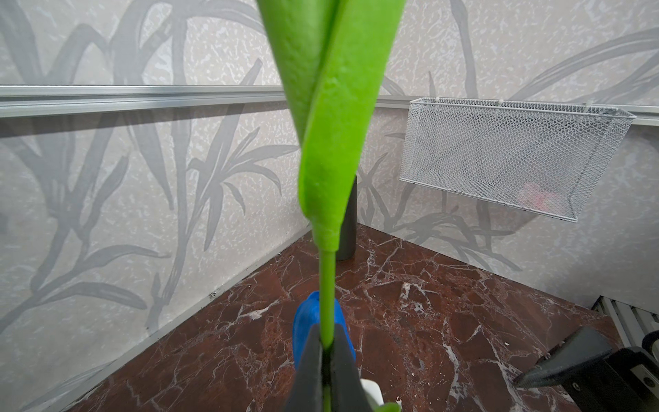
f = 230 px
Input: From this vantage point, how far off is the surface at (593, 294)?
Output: 21.1 inches or so.
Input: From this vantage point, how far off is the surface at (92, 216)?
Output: 13.6 inches or so.
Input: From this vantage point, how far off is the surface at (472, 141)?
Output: 21.9 inches or so.
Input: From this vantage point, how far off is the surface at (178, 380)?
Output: 14.5 inches or so.
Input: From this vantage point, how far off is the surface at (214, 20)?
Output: 16.3 inches or so.
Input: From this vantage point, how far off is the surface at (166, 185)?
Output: 16.4 inches or so.
